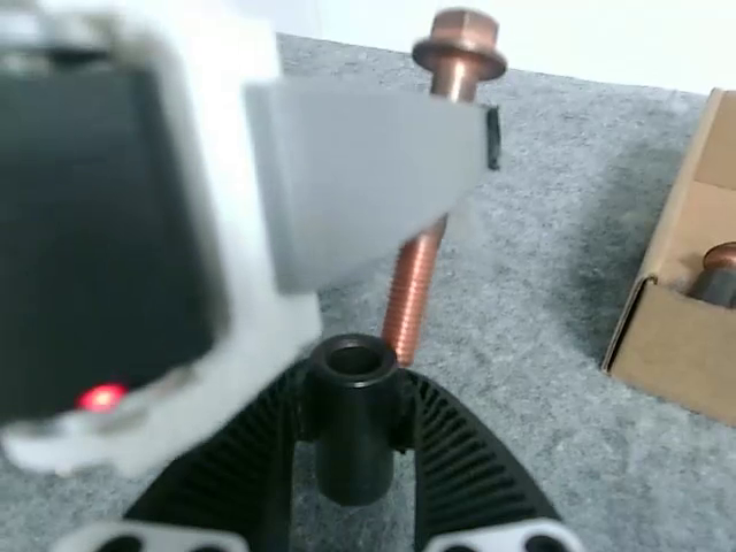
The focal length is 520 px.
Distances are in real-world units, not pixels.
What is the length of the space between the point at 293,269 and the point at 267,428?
0.049 m

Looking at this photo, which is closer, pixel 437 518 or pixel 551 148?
pixel 437 518

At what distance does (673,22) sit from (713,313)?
0.283m

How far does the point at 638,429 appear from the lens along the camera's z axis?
0.585ft

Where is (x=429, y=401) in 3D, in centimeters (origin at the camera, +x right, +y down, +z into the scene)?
(1.0, 2.7, 11.3)

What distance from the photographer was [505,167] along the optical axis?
11.95 inches

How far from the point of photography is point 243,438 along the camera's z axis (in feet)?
0.310

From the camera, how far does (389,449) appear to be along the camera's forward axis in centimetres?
11.7

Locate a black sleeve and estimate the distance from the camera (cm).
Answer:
(351,435), 11.0 cm

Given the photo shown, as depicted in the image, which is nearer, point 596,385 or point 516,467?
point 516,467

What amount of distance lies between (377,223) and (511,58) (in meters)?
0.392

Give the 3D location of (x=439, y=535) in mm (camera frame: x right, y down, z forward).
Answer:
(8, 38, 77)

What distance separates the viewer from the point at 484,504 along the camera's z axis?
8.3cm

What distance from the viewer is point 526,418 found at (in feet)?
0.596

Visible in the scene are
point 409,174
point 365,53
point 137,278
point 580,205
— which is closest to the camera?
point 137,278

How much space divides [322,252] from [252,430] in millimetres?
49

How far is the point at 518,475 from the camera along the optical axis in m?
0.088

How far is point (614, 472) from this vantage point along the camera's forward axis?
0.549 ft
